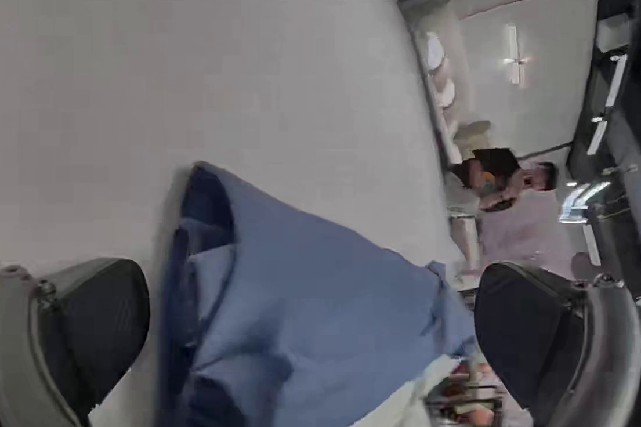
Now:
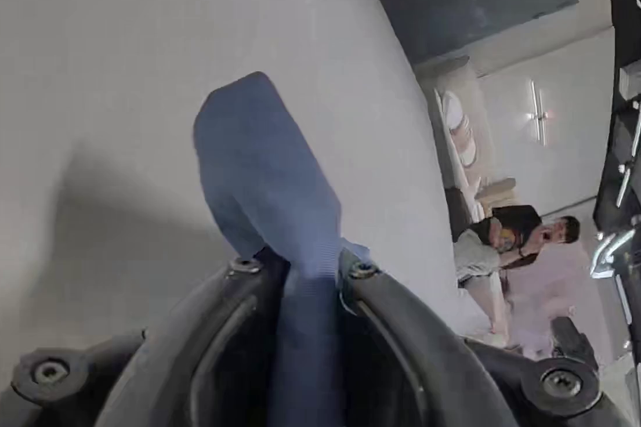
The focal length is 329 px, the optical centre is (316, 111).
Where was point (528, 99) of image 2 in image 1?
[508, 44]
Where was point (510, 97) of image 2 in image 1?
[490, 40]
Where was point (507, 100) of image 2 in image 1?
[487, 43]
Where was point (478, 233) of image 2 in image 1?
[459, 176]
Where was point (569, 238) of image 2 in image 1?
[548, 185]
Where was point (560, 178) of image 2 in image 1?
[535, 123]
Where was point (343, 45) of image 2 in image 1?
out of view
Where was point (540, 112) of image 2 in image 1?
[520, 57]
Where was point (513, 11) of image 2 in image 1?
out of view
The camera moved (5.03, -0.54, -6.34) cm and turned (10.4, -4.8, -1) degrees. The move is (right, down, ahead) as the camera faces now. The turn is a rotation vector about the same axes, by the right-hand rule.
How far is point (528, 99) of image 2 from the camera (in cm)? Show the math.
Match in image 1: (508, 44)
Lens distortion: too large to triangulate
Estimated depth ≈ 341.7 cm
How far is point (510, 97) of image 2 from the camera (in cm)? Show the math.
Match in image 1: (490, 40)
Lens distortion: too large to triangulate
Estimated depth ≈ 342.8 cm
